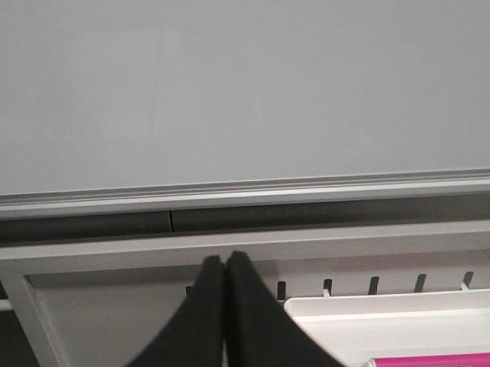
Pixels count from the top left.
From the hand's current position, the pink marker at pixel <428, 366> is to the right.
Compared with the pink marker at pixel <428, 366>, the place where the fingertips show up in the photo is higher.
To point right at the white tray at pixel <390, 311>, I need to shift 15 centimeters right and 18 centimeters down.
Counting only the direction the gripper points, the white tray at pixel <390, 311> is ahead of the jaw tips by 21 centimeters.
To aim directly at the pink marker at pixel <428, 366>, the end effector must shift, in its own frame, down.
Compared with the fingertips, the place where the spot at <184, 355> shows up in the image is lower.
